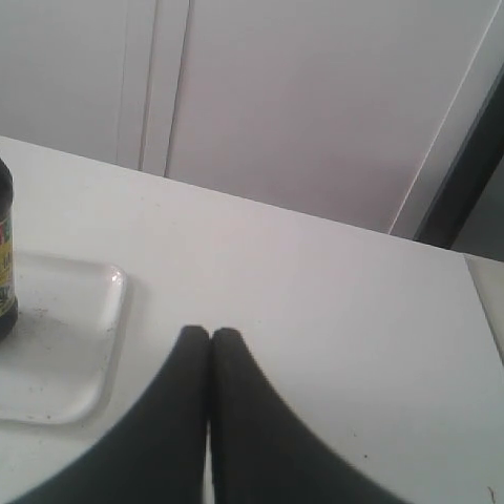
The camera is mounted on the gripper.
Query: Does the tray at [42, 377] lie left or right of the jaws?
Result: left
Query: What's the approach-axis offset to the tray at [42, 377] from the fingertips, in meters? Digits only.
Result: 0.27
